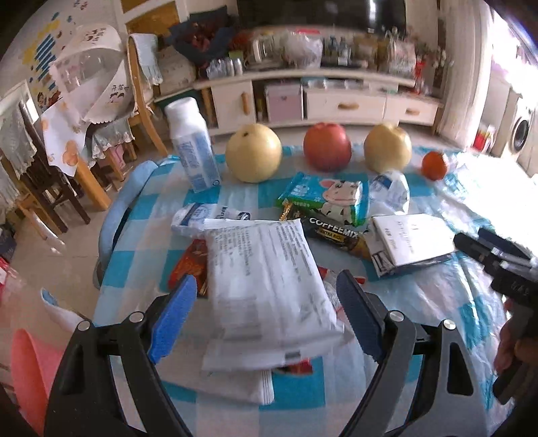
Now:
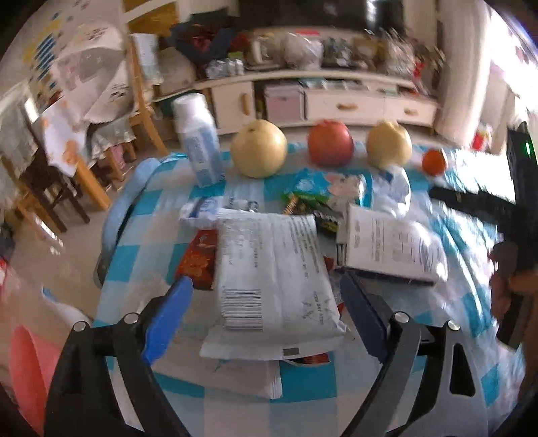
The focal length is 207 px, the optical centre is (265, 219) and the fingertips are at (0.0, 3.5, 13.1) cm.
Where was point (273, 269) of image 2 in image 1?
[266, 276]
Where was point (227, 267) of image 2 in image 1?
[219, 276]
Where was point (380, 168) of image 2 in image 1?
[378, 172]
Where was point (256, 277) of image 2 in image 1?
[249, 284]
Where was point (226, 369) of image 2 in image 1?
[218, 375]
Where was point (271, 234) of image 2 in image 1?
[259, 241]
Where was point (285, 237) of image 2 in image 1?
[274, 244]
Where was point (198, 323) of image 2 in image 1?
[192, 330]
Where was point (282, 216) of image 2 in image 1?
[270, 224]
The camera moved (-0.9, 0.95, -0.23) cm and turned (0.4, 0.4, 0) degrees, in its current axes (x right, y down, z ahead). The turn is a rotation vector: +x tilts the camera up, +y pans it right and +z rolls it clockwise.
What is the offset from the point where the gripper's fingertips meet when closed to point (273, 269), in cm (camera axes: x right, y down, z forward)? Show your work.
Match in image 1: (266, 276)
Lens distortion: small
With the camera's turn undone = (266, 276) rotated by (-0.4, -0.4, 0) degrees = (265, 278)
Parallax in y = 278 - 269 = 9 px, too small to triangulate
Estimated depth: about 14.4 cm
Right of the camera = (x - centre x) * depth / focal length = (273 - 265) * 14.4 / 207 = 0.6 cm
Down from the camera = (y - centre y) * depth / focal length = (269 - 219) * 14.4 / 207 = 3.5 cm
From the fingertips = (right, down, depth) - fingertips = (0.6, 3.5, 14.4) - (0.0, 3.5, 13.1) = (0.6, 0.0, 1.3) cm
Between the fingers? maybe
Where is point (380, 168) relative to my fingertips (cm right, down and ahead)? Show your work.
Match in image 1: (378, 172)
Lens distortion: too large to triangulate
Estimated depth: about 28.1 cm
Right of the camera: about 18.1 cm
Down from the camera: about -8.0 cm
From the fingertips = (right, down, depth) - fingertips = (18.1, -8.0, 28.1) - (0.0, 3.5, 13.1) = (18.1, -11.5, 15.0) cm
Between the fingers? no
